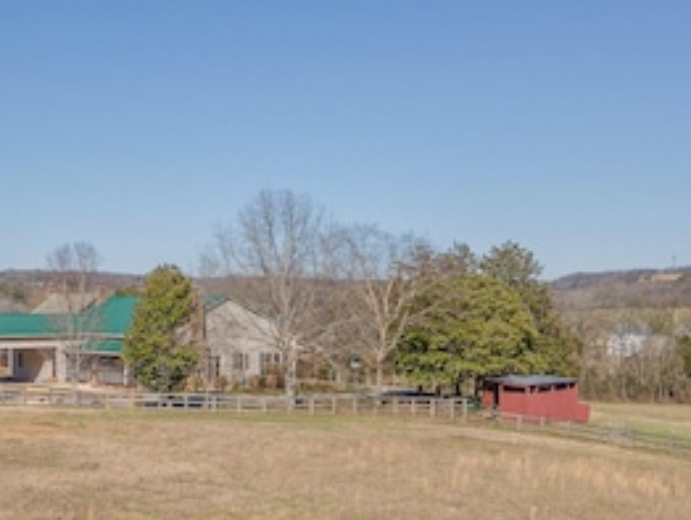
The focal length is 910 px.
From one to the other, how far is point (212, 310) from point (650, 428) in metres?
32.2

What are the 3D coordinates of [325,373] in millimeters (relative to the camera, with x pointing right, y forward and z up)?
(-1875, 76943, -9714)

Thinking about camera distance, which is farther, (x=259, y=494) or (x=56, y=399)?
(x=56, y=399)

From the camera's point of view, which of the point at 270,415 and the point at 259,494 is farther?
the point at 270,415

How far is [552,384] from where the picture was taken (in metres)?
55.7

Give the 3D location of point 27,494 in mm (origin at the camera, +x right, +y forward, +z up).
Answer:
(-9319, 25397, -6927)

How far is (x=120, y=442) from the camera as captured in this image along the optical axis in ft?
121

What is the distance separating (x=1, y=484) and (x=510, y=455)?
21191 mm

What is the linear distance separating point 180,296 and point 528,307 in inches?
1039

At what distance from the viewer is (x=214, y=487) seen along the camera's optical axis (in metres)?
28.7

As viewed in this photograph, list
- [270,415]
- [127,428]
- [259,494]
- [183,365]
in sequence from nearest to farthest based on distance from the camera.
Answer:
[259,494], [127,428], [270,415], [183,365]

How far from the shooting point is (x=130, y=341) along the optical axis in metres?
59.4

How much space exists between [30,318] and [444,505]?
55797mm

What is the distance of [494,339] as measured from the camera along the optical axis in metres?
58.8

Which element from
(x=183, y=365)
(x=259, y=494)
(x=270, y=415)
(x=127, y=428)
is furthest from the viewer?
(x=183, y=365)

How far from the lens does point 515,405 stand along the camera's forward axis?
54.6 metres

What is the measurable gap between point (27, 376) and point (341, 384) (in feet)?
87.9

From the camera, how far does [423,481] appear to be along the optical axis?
31231mm

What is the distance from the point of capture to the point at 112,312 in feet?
240

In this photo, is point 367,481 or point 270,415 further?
point 270,415

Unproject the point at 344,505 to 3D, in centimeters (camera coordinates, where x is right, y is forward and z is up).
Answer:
(-10, 2695, -733)

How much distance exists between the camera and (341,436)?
41.1 m

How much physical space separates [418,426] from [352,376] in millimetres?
27405
